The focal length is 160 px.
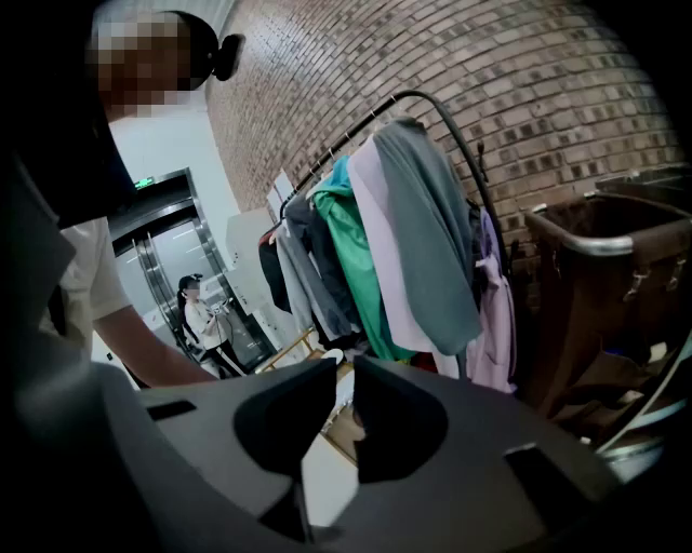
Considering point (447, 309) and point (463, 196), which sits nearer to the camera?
point (447, 309)

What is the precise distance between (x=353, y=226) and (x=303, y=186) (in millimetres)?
530

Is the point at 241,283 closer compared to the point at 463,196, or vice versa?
the point at 463,196

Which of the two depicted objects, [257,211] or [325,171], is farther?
[257,211]

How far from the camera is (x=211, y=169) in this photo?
199.6 cm

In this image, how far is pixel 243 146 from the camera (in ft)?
4.56

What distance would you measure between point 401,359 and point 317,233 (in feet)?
1.86

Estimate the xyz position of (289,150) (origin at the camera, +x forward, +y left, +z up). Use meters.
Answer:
(1.001, 0.413, 0.905)

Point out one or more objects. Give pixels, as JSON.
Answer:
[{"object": "clothes rack", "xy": [433, 102]}, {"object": "brick wall", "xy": [488, 65]}]

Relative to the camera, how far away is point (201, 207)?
1.96 meters

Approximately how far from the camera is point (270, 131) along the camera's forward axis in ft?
3.35

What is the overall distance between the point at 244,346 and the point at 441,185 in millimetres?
3360

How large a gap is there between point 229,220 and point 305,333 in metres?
1.36

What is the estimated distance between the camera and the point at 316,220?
1.718 ft

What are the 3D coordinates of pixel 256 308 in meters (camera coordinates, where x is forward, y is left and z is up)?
(1.465, 0.867, -0.346)

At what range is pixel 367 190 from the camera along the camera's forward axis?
0.33 m

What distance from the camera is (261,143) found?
1.17 metres

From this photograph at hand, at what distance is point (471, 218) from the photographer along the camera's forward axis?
49.1 centimetres
